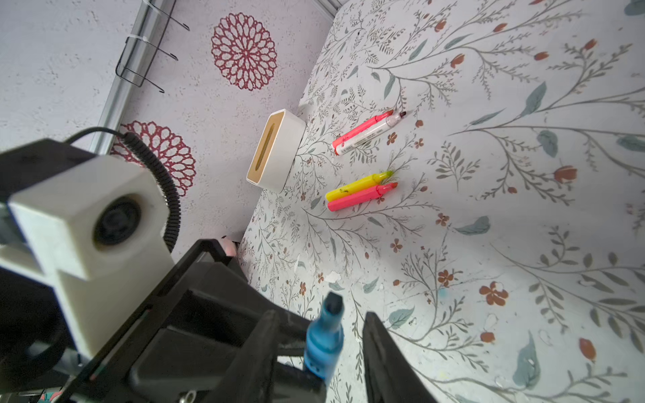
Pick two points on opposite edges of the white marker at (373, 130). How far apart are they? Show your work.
True span ≈ 12.4 cm
Opposite edges: (336, 152), (406, 113)
Span in the image = √((406 − 336)² + (152 − 113)²) = 80 px
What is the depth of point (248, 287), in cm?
12.6
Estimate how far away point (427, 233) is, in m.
0.224
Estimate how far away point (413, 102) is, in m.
0.293
